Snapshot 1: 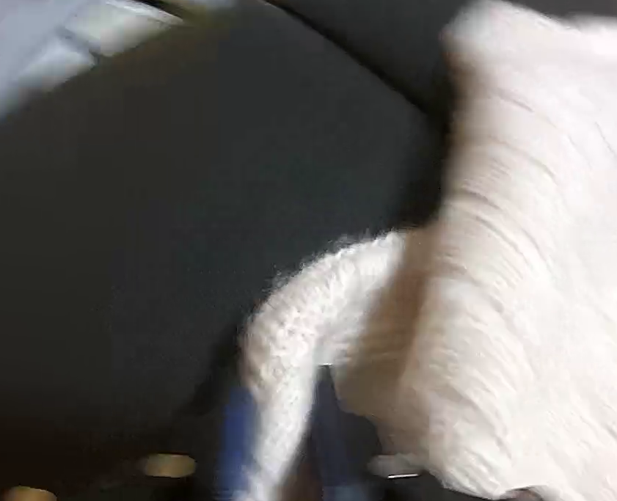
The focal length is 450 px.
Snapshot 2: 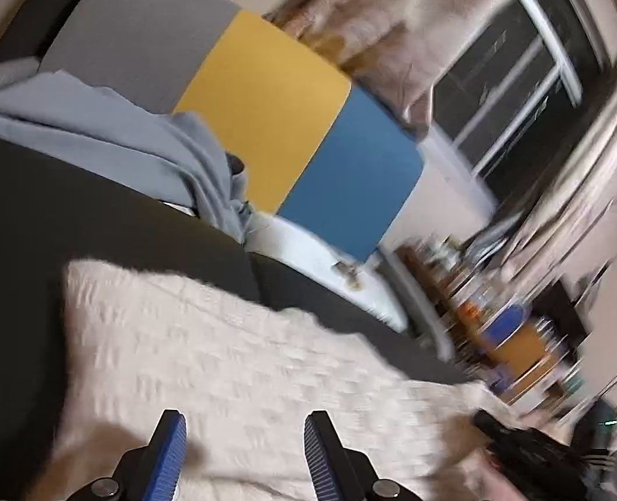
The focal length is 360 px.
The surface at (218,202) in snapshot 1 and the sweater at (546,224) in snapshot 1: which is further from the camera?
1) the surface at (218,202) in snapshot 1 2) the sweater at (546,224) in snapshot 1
1

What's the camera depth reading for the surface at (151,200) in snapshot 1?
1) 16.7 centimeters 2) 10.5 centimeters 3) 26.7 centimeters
1

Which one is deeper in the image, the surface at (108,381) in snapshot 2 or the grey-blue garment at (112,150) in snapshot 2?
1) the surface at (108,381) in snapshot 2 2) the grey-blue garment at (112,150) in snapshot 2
2

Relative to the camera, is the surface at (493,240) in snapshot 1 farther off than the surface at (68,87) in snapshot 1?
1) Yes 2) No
2

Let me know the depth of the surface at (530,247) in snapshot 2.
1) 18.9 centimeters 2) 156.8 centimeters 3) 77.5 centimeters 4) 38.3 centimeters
2

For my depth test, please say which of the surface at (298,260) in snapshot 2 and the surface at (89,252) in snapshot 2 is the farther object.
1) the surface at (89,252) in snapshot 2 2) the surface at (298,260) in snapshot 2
2

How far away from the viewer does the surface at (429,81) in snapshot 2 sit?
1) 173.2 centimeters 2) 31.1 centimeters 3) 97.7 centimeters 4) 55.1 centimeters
3

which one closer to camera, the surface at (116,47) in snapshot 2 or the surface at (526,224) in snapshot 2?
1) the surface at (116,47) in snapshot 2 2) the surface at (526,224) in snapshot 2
1

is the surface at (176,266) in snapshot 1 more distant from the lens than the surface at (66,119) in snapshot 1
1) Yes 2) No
2

